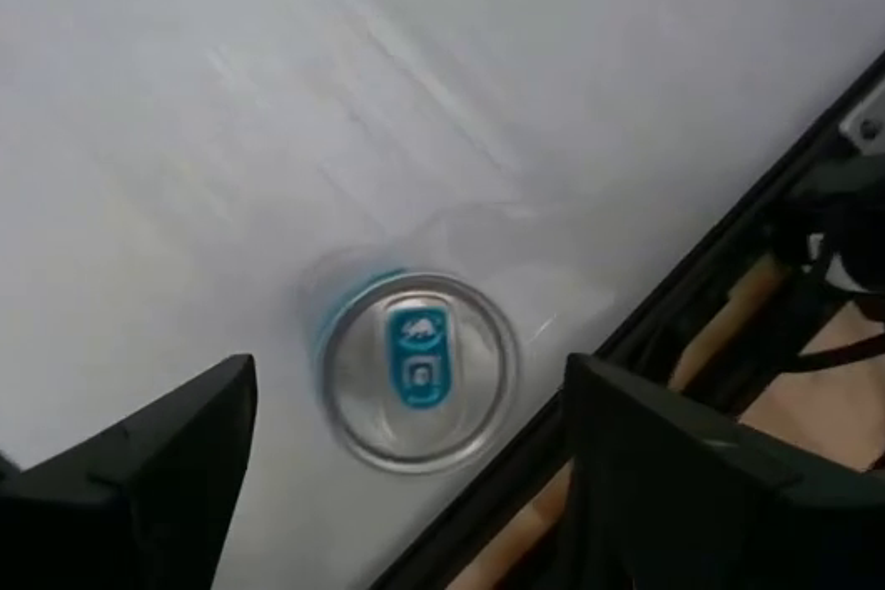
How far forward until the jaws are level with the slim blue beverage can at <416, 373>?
27 mm

